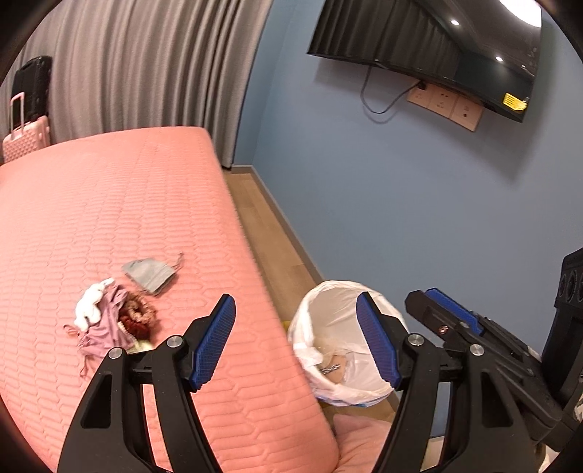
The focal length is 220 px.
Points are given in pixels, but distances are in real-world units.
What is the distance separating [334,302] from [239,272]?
0.717 feet

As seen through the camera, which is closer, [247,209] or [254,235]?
[254,235]

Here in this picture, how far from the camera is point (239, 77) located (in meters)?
1.289

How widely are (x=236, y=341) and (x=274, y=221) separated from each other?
1157 millimetres

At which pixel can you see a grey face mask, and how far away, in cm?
(149, 271), 33.4 cm

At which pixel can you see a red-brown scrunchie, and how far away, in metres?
(137, 317), 0.261 metres

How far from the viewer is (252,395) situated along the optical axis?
26.0 centimetres

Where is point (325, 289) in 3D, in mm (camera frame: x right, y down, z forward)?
(58, 103, 439)

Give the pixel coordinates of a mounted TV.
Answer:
(430, 51)

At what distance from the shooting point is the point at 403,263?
0.692 metres

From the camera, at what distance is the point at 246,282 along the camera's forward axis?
0.417 metres

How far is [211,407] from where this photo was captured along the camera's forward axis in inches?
8.97

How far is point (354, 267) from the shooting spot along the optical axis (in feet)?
2.987

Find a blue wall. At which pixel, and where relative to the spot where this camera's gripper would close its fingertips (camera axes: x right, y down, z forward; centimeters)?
(401,218), offset (34.6, -9.6, 55.1)

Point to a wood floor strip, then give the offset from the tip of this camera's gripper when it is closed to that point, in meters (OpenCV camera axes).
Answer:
(270, 233), offset (-0.156, -0.060, 1.223)

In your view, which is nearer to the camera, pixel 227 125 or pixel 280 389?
pixel 280 389

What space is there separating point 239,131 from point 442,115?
4.923 ft

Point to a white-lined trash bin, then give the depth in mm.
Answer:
(339, 338), 547 mm

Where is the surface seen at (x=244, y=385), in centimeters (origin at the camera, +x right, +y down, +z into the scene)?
(-7.5, 21.5, 26.9)

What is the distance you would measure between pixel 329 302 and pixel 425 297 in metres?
0.362

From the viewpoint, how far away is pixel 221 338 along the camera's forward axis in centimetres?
9.5

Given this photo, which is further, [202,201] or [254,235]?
[254,235]

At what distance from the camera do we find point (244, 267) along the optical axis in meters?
0.443
